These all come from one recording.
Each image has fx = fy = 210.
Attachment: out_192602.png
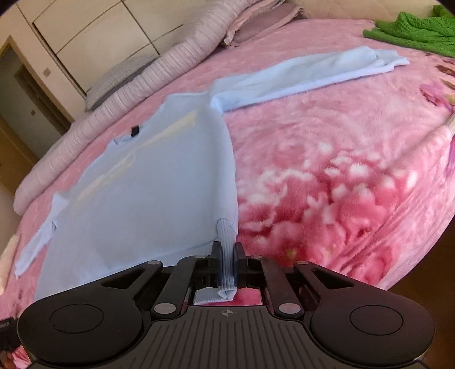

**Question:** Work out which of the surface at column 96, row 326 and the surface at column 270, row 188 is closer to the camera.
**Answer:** surface at column 96, row 326

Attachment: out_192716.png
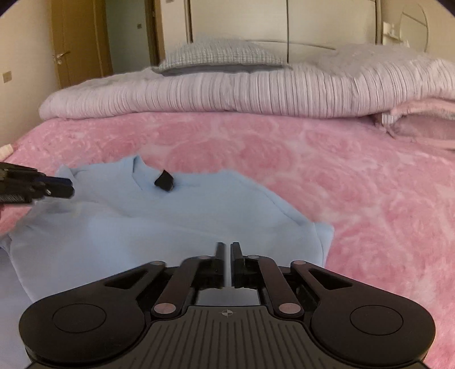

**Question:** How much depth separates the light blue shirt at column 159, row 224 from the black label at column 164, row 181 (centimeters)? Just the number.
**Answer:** 3.2

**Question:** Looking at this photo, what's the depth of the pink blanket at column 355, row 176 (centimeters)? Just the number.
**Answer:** 24.2

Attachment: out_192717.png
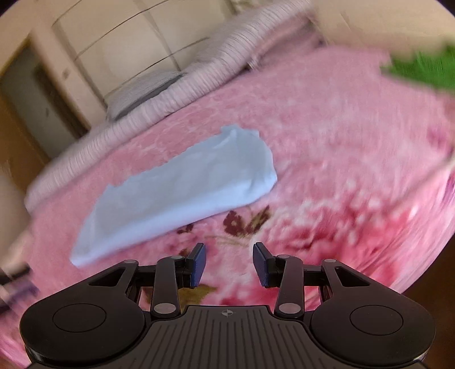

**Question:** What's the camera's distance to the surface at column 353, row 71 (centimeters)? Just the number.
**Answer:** 47.6

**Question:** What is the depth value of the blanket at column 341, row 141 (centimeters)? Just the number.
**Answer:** 31.3

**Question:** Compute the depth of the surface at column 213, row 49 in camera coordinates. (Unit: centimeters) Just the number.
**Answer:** 77.0

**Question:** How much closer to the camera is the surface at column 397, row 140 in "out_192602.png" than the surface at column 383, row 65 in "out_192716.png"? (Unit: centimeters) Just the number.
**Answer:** 20.1

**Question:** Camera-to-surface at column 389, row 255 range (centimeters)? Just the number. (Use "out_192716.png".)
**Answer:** 15.2

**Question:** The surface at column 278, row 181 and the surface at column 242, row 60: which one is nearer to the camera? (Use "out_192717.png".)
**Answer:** surface at column 278, row 181

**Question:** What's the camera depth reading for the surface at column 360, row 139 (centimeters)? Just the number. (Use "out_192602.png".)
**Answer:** 15.9

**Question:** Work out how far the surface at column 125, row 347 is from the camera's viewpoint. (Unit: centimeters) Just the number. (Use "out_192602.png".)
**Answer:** 4.0

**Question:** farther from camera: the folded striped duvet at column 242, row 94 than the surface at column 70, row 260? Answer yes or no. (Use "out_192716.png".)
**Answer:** Yes.

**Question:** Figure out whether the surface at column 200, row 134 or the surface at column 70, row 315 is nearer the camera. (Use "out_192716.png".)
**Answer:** surface at column 70, row 315

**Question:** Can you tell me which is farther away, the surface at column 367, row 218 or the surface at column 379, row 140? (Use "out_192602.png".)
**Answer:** surface at column 379, row 140

